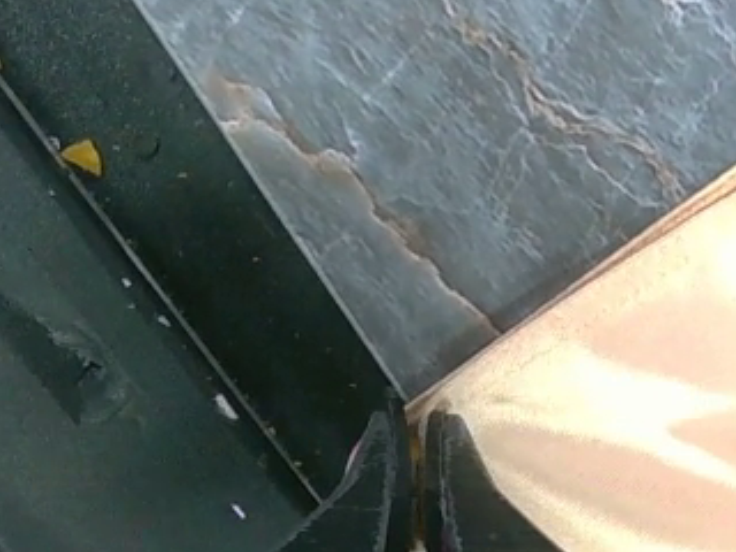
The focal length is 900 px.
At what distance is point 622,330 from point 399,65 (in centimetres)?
6.0

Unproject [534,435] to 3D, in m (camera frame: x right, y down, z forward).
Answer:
(0.030, 0.028, 0.156)

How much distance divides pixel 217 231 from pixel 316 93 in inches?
1.03

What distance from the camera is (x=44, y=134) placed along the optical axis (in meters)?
0.138

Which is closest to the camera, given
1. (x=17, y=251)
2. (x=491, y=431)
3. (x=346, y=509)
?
(x=346, y=509)

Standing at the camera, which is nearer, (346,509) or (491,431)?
(346,509)

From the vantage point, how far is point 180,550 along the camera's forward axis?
147 millimetres

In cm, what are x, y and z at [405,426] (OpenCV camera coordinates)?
(0.6, 2.4, 14.0)

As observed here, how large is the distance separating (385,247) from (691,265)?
56mm

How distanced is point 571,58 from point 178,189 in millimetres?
67

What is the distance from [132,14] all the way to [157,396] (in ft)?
0.188

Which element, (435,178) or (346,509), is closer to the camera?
(346,509)

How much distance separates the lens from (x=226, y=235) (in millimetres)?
143

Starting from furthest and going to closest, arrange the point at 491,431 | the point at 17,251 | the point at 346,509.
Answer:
1. the point at 491,431
2. the point at 17,251
3. the point at 346,509

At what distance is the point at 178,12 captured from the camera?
0.134 metres

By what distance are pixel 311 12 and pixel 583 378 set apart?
0.076 m

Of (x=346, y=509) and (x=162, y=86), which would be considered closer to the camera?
(x=346, y=509)

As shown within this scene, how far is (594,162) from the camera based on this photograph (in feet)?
0.498

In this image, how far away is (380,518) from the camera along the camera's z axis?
9.8cm

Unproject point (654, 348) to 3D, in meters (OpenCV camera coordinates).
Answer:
(0.052, 0.013, 0.158)

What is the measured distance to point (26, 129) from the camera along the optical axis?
133 millimetres

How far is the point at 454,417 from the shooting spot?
0.139 metres

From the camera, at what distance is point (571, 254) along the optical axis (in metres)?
0.154
